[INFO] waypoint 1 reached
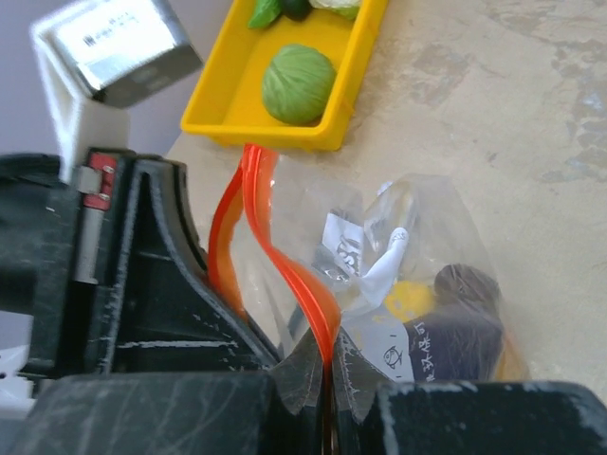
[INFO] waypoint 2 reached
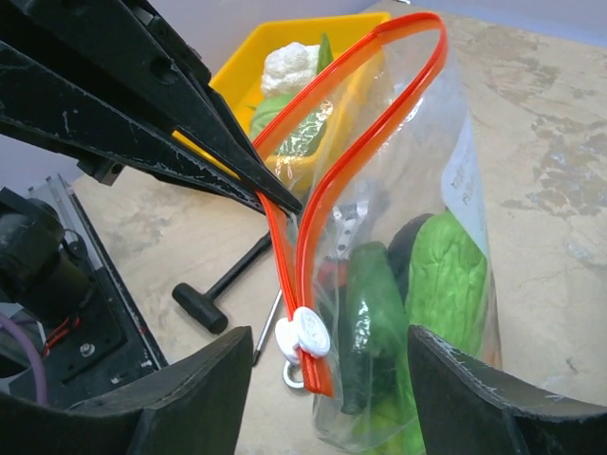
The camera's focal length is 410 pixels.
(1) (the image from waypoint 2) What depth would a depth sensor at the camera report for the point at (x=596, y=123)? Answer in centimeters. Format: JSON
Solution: {"estimate_cm": 46.6}
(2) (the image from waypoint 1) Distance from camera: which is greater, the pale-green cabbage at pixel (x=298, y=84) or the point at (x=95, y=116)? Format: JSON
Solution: {"estimate": "pale-green cabbage at pixel (x=298, y=84)"}
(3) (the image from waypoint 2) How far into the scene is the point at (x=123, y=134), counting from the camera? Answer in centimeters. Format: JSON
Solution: {"estimate_cm": 15.0}
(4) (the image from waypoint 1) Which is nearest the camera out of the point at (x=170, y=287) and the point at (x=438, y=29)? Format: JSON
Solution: {"estimate": "point at (x=170, y=287)"}
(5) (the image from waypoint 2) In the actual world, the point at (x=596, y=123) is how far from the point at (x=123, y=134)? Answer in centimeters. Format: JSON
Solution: {"estimate_cm": 52.8}
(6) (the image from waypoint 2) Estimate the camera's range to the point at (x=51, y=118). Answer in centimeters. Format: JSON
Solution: {"estimate_cm": 13.6}
